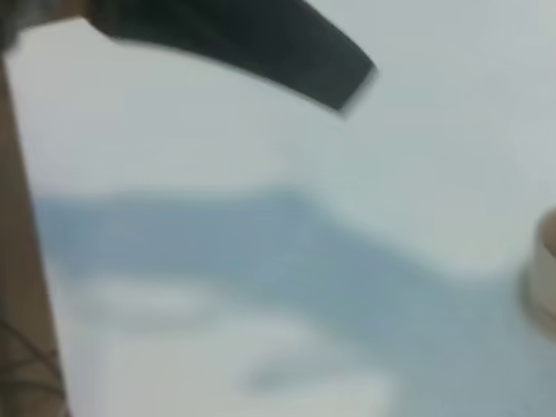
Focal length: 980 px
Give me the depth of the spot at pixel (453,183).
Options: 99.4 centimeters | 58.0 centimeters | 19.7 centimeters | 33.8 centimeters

58.0 centimeters

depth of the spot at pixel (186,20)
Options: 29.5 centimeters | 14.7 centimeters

29.5 centimeters

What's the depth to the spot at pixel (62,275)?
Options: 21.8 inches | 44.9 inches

21.8 inches

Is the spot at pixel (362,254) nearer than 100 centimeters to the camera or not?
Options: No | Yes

Yes

